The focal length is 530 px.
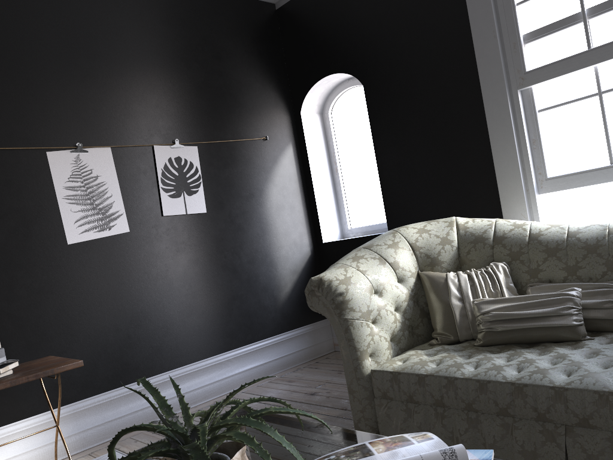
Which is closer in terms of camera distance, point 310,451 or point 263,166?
point 310,451

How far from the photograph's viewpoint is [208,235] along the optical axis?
14.7 ft

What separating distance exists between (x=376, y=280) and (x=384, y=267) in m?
0.13

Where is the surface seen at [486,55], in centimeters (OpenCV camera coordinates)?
(125, -128, 367)

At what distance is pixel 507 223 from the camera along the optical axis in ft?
10.7

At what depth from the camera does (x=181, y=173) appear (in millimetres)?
4366

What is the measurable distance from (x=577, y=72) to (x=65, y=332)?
12.4 ft

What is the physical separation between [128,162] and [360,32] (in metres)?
2.26

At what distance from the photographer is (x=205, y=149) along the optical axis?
4571 mm

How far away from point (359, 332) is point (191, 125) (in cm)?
253

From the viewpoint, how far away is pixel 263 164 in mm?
4988

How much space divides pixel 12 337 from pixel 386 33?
142 inches

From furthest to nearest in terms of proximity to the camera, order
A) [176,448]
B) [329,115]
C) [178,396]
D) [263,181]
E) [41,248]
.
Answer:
1. [329,115]
2. [263,181]
3. [41,248]
4. [178,396]
5. [176,448]

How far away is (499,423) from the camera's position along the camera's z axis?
229cm

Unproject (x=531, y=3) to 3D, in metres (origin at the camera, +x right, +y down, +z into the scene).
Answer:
(1.47, -1.55, 3.47)

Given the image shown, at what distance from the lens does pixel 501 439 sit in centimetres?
227

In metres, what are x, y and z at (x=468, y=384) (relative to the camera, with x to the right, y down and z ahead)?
(0.73, 0.65, 2.38)

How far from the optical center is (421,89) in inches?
167

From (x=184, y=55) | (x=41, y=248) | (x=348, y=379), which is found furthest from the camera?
(x=184, y=55)

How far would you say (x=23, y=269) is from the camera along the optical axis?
3506 millimetres

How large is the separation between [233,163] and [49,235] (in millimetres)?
1696

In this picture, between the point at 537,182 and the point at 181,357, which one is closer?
the point at 537,182

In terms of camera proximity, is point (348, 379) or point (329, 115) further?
point (329, 115)
